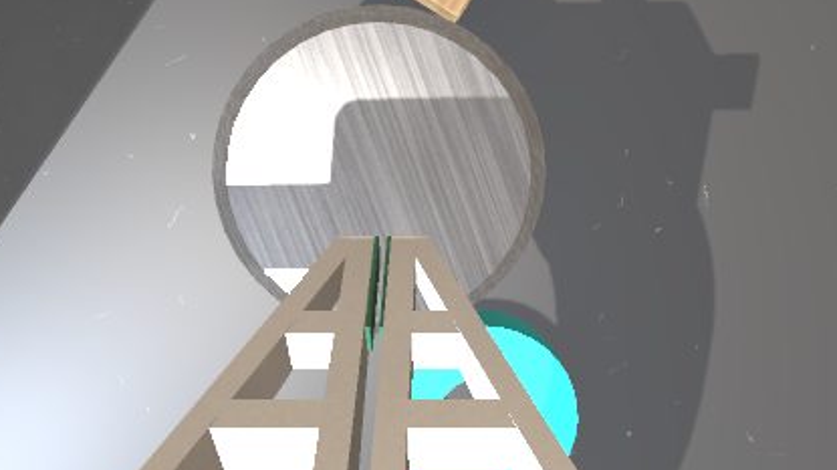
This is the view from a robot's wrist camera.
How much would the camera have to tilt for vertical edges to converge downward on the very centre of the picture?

12°

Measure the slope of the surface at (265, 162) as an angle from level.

0°

